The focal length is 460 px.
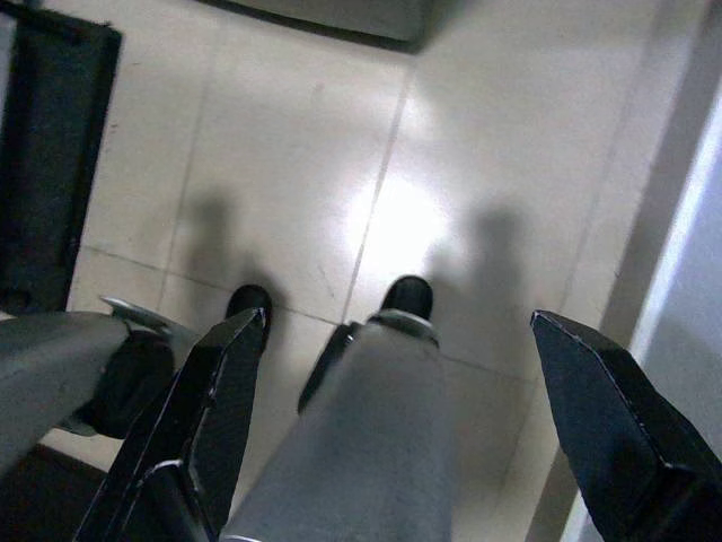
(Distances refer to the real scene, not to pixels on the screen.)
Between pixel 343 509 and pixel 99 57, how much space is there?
780mm

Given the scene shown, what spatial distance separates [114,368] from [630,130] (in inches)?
25.67

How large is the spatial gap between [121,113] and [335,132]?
33.7 cm

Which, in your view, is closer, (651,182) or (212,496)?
(212,496)

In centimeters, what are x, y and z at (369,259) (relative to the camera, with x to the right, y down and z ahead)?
(1.3, -1.0, 65.2)

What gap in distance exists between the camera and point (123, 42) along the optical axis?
68.8 cm

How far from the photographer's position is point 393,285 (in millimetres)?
645

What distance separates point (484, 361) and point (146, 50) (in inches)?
26.68

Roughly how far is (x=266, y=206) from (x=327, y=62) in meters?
0.221

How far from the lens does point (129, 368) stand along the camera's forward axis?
0.347 meters

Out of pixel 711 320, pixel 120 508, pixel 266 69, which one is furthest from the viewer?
pixel 266 69

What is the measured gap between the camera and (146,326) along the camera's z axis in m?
0.386

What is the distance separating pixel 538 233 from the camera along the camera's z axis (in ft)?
2.030

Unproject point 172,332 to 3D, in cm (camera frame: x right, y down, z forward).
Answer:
(-16.9, 5.9, 40.9)

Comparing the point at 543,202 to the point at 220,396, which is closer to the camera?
the point at 220,396

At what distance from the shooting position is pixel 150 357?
36.5 cm

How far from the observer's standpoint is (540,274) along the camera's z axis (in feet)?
2.039

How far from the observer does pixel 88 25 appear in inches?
26.81

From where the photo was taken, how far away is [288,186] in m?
0.663

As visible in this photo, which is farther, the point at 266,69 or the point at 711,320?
the point at 266,69

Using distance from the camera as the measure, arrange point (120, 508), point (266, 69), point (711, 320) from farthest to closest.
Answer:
point (266, 69), point (711, 320), point (120, 508)

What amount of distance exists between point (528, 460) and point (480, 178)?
0.398m

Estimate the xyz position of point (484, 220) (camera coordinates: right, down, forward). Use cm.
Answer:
(17.1, -6.3, 62.7)
